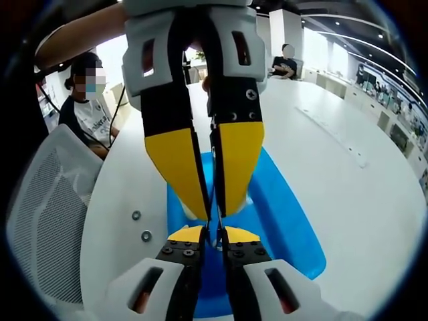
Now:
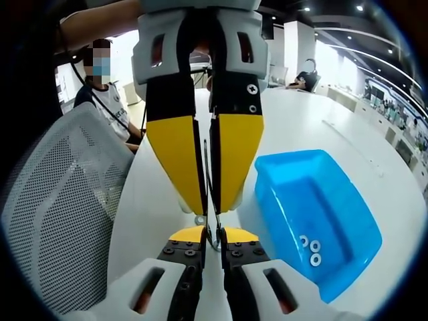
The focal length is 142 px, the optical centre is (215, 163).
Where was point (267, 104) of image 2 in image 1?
hidden
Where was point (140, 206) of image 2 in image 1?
[100, 206]
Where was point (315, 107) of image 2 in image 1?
[290, 94]
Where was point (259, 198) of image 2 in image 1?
hidden
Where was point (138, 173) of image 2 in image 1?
[102, 179]
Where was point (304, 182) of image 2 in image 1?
hidden
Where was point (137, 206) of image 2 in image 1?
[99, 206]
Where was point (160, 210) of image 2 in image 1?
[112, 209]
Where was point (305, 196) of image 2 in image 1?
hidden
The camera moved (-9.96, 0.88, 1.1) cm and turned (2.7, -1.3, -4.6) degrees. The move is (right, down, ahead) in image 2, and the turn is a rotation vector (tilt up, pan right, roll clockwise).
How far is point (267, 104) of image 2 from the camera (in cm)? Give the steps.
Match in image 1: hidden, so can't triangulate
Depth by eye ≈ 46.3 cm
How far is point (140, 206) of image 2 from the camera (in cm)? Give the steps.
Match in image 1: (100, 206)
Lens distortion: too large to triangulate
Depth by eye ≈ 17.0 cm
